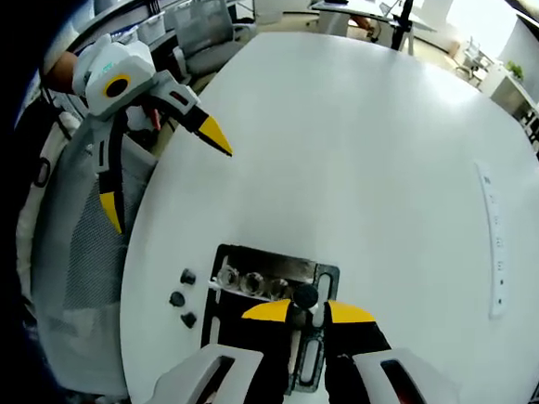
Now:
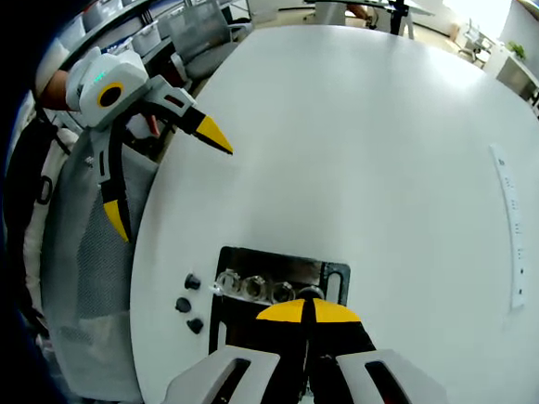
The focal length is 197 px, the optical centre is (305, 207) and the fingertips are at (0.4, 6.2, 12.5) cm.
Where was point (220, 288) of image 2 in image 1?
[219, 283]
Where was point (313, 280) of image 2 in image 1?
[307, 279]
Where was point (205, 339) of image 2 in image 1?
[198, 334]
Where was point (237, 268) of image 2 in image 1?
[234, 265]
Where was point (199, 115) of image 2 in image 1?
[203, 115]
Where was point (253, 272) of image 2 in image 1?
[251, 269]
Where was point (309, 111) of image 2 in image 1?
[307, 119]
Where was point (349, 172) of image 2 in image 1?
[341, 179]
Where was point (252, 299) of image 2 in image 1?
[251, 294]
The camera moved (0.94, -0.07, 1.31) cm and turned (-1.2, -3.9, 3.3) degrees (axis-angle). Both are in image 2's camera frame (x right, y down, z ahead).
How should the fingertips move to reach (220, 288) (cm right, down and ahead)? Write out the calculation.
Same point in image 1: (219, 283)
Lens distortion: noticeable, but triangulation still works here
Without the rotation = (219, 283) rotated by (1.2, 3.9, -3.3) degrees = (239, 281)
Shift in x = 239 - 220 = 19 px
Pixels from centre = 239 - 305 = -66 px
Depth = (focal length * move right - pixels from centre * move ahead) / shift = (197 * 0.94 - (-66) * 1.31) / 19 = (185.18 - (-86.46)) / 19 = 271.64 / 19 = 14.3 cm
Right of the camera ~ -7.0 cm
Down from the camera ~ 6.7 cm
Offset = (right, down, depth) - fingertips = (-7.0, 6.7, 14.3) - (0.4, 6.2, 12.5) = (-7.4, 0.5, 1.8) cm
Between the fingers? no
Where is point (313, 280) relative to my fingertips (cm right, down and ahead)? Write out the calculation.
Same point in image 1: (307, 279)
Lens distortion: too large to triangulate
Depth ~ 14.8 cm
Right of the camera ~ 0.6 cm
Down from the camera ~ 5.8 cm
Offset = (right, down, depth) - fingertips = (0.6, 5.8, 14.8) - (0.4, 6.2, 12.5) = (0.2, -0.4, 2.3) cm
Between the fingers? no
